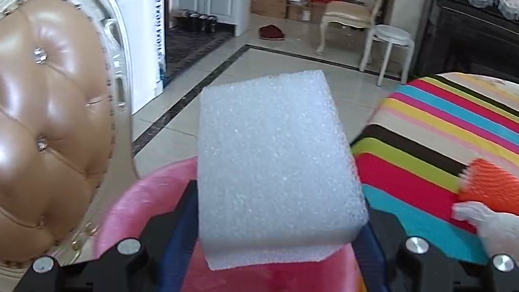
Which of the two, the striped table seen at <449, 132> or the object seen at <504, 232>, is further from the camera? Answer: striped table
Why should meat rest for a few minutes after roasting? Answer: Resting helps the meat keep more of its juices when it is cut.
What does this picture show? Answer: A robot or hand-held gripper is holding a white foam block above a pink tub in a home.
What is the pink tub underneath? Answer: The white foam block
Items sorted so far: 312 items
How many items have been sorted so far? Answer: 312 items
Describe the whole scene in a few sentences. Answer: A gripper holds a white foam block over a pink tub in a room with a pale tiled floor. A tufted tan chair with a silvery frame stands on the left, and a surface with a colorful striped cover is on the right. Farther back there are a white stool, another chair and some shoes.
